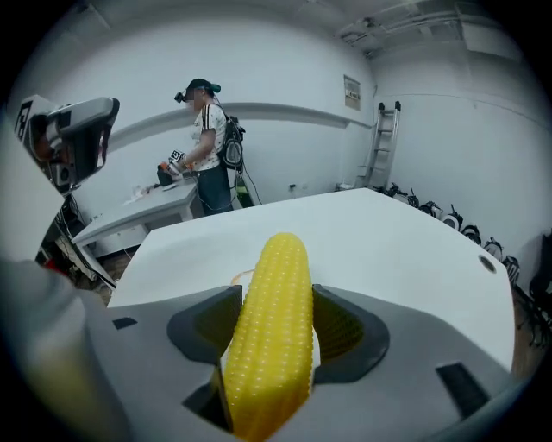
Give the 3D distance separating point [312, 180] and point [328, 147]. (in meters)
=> 0.60 m
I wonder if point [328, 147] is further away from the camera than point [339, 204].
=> Yes
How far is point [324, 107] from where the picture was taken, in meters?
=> 1.42 m
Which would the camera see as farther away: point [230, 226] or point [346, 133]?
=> Point [346, 133]
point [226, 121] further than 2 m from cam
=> No
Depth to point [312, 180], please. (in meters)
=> 2.01 m
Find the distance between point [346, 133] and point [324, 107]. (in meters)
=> 0.64 m
